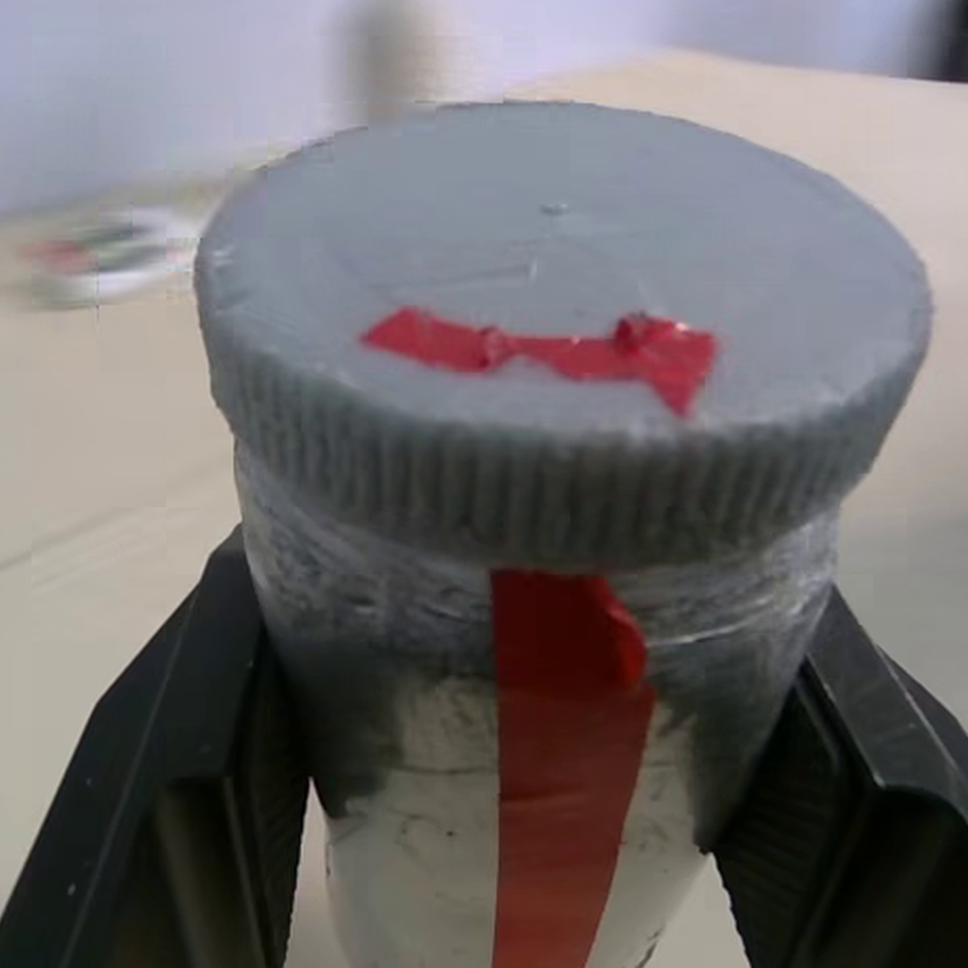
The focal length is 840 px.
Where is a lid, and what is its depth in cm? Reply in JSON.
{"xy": [562, 327], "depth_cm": 5.3}
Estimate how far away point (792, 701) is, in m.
0.06
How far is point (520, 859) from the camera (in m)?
0.07
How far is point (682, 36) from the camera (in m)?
0.82
